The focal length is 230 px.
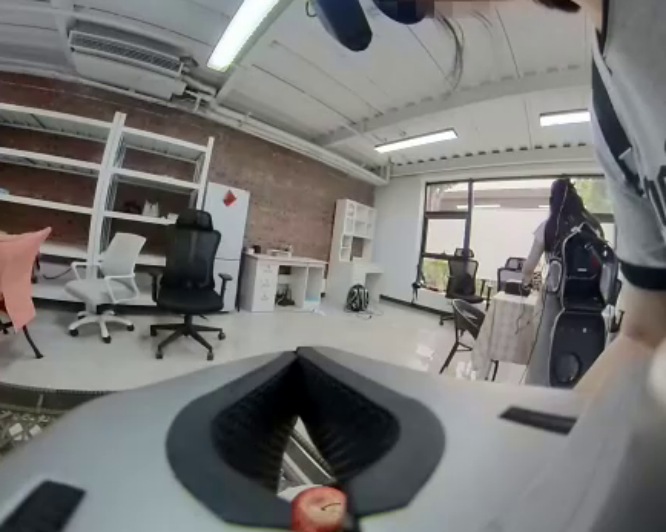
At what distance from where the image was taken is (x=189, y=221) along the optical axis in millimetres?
1626

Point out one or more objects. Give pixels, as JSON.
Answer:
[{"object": "apple", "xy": [316, 515]}]

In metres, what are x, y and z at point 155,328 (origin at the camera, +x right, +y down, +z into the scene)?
(-1.347, 0.541, 1.457)

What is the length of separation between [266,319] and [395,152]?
11.233 feet

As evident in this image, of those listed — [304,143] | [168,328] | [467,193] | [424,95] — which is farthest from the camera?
[467,193]

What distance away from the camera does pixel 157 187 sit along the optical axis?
1.901 meters

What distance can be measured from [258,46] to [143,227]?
2.118 m

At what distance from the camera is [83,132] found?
113.8cm

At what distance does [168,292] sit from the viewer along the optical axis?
1.405m

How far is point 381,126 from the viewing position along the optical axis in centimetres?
270.9

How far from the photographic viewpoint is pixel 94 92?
1.179m

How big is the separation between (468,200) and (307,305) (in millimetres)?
3091

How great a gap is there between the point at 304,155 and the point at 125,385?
3.580 meters

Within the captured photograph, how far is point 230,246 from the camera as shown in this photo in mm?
2283

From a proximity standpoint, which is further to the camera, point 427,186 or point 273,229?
point 427,186

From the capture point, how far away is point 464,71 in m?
1.668

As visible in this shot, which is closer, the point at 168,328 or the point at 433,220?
the point at 168,328

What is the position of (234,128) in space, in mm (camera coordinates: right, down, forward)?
(-1201, -1749, 2400)
